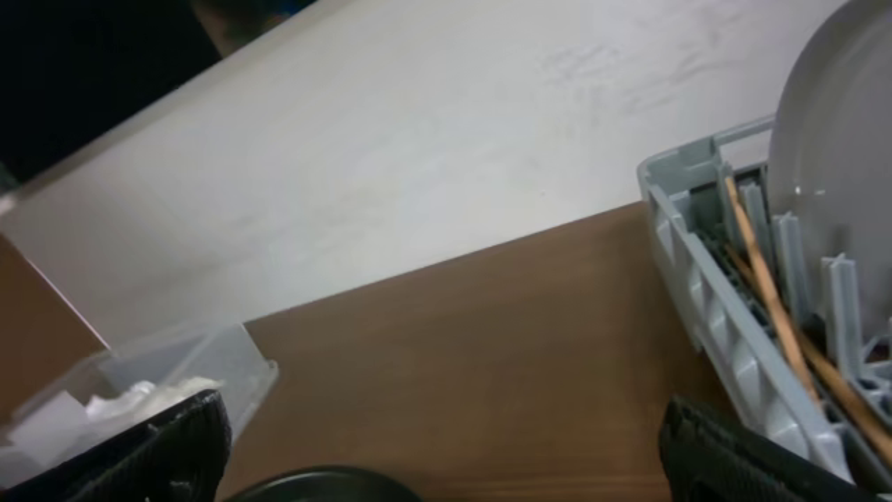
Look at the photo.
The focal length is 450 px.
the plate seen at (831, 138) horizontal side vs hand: right
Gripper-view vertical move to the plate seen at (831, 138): up
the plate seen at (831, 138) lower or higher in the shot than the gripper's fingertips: higher
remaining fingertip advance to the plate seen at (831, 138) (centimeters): 22.1
